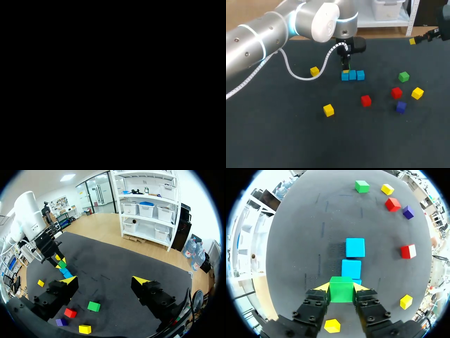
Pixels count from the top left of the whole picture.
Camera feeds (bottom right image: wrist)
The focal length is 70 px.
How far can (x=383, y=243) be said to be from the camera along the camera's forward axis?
5.55 inches

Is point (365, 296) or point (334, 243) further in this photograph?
point (334, 243)

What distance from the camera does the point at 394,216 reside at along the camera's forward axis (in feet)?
0.46

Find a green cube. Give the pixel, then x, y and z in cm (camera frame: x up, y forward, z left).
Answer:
(341, 289), at (-4.1, 8.3, 0.0)

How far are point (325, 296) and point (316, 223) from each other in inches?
5.70

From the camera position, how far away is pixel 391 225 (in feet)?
0.46

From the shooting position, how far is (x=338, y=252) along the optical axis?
14.3 cm

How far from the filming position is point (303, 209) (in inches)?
5.93

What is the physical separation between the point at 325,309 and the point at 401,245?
20.4cm

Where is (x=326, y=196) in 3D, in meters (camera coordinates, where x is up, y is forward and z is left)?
(0.162, 0.150, 0.042)

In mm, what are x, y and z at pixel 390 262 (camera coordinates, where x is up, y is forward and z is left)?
(-16, 139, -111)

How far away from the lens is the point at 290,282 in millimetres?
144

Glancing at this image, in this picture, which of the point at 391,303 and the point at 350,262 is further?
the point at 391,303

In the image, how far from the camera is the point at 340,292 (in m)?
0.08

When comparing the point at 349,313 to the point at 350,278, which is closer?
the point at 350,278

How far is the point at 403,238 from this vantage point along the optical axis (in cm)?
13.9

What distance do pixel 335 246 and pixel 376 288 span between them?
0.13 meters

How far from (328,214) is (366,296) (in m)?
0.17
